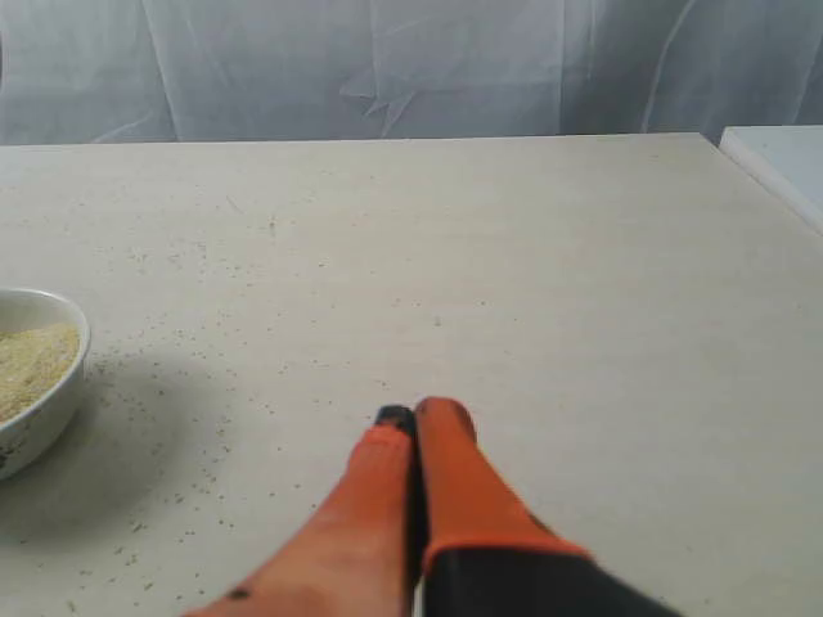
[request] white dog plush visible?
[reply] No.
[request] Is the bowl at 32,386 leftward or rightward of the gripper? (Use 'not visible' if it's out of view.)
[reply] Left.
